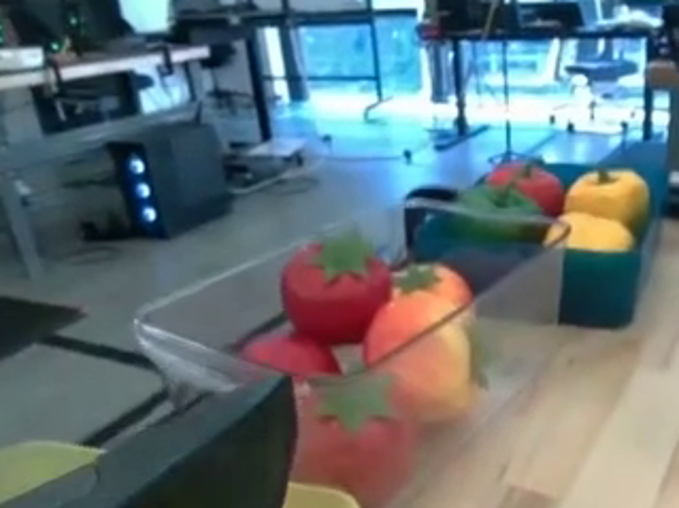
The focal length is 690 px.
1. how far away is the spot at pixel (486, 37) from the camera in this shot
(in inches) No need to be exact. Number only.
156
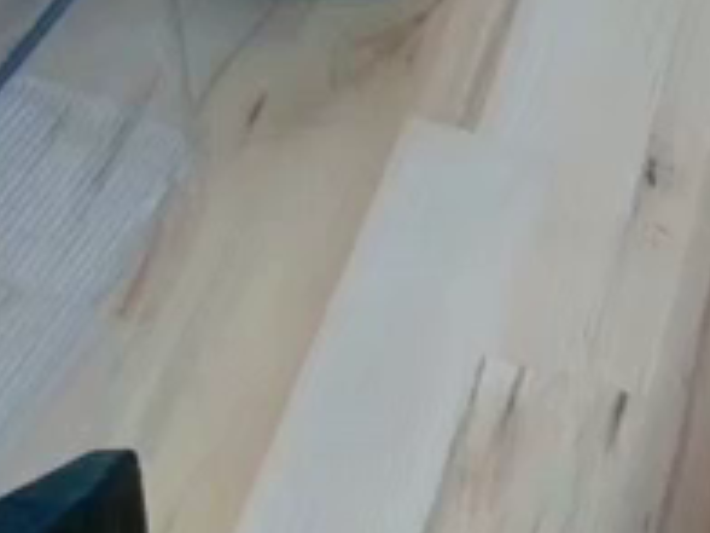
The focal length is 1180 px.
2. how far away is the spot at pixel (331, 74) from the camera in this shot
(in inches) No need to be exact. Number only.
14
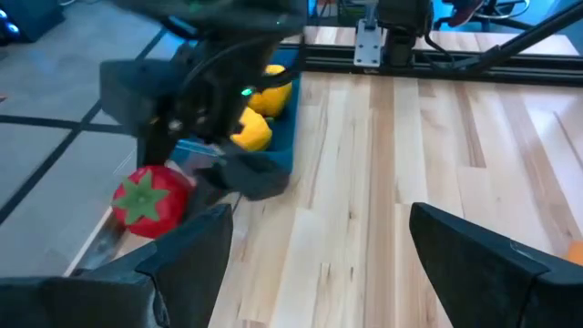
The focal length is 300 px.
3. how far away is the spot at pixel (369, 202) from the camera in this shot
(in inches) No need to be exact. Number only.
16
